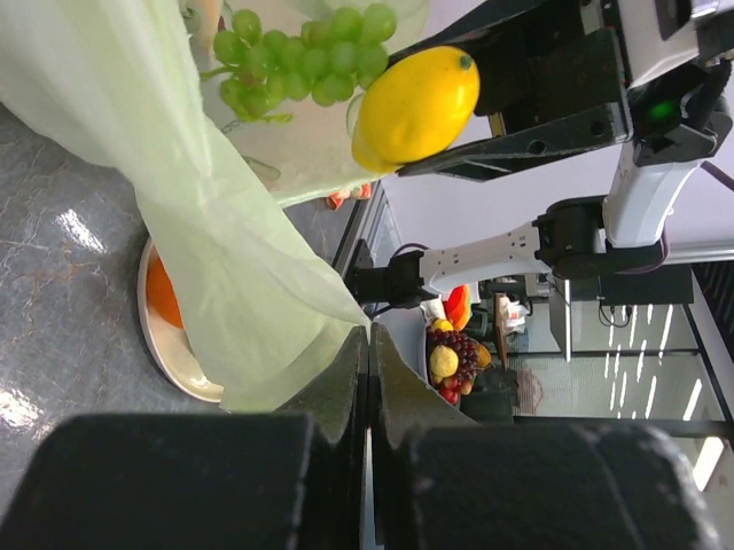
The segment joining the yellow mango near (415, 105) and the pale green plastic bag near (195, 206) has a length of thirteen centimetres.
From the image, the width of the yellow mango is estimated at five centimetres.
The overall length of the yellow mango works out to eight centimetres.
